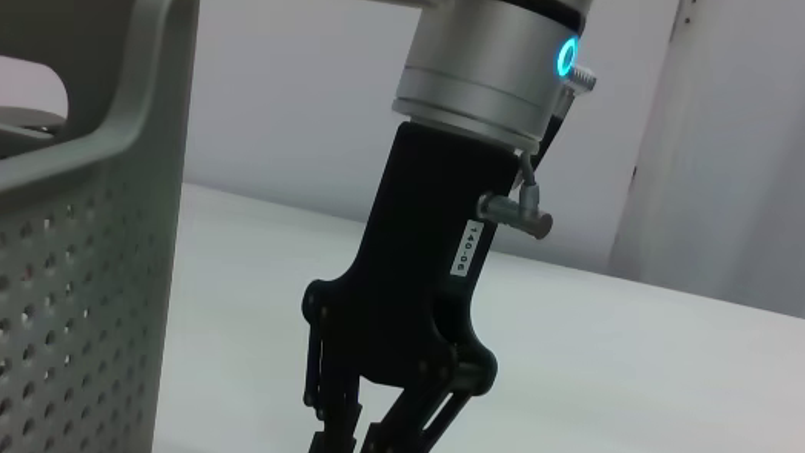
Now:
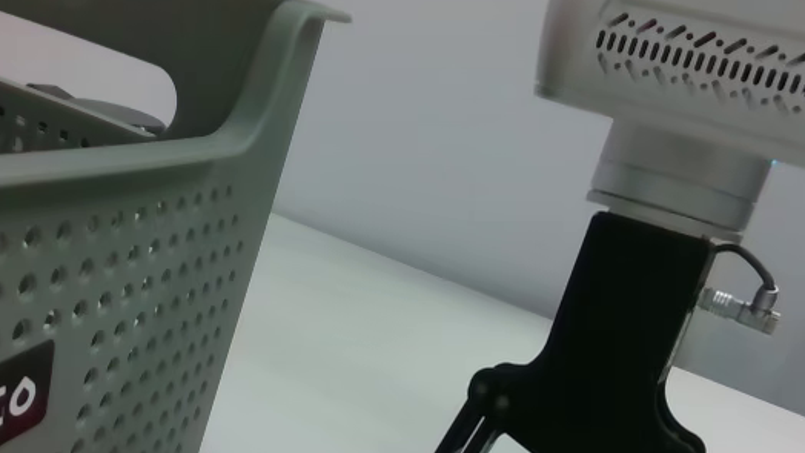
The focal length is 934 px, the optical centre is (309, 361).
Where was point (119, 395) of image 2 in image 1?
[43, 419]
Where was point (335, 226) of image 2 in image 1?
[273, 192]
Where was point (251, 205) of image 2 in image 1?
[155, 197]
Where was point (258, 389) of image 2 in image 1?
[212, 374]
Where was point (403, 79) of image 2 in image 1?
[316, 32]
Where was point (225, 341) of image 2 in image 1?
[155, 340]
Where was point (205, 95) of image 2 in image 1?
[95, 88]
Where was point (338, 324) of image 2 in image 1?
[287, 294]
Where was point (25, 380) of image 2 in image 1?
out of view
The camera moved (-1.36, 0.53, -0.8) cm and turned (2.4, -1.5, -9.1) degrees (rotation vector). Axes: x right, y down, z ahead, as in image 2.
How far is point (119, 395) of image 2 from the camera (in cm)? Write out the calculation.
Match in image 1: (43, 419)
Lens distortion: small
Corrected for the turn = (43, 419) rotated by (-2.4, 1.5, 9.1) degrees = (60, 417)
Parallax in x = 60 - 119 = -59 px
Pixels from centre = 60 - 309 = -249 px
Depth = (focal length * move right - pixels from centre * move ahead) / parallax = (934 * (-1.36) - (-249) * (-0.8)) / (-59) = (-1270.24 - 199.2) / (-59) = -1469.44 / (-59) = 24.9 cm
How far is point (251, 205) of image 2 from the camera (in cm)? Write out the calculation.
Match in image 1: (155, 197)
Lens distortion: small
Corrected for the turn = (155, 197) rotated by (-2.4, 1.5, 9.1) degrees = (205, 217)
Parallax in x = 205 - 251 = -46 px
Pixels from centre = 205 - 309 = -104 px
Depth = (focal length * move right - pixels from centre * move ahead) / parallax = (934 * (-1.36) - (-104) * (-0.8)) / (-46) = (-1270.24 - 83.2) / (-46) = -1353.44 / (-46) = 29.4 cm
